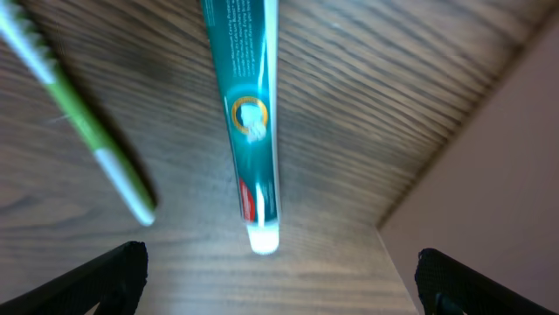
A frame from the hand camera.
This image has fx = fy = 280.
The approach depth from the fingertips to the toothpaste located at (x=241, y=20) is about 0.04 m.
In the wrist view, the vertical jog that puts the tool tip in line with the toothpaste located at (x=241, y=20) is 0.07 m up.
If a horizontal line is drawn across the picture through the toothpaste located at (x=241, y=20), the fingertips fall below it.
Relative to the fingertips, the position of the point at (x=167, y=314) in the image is lower.
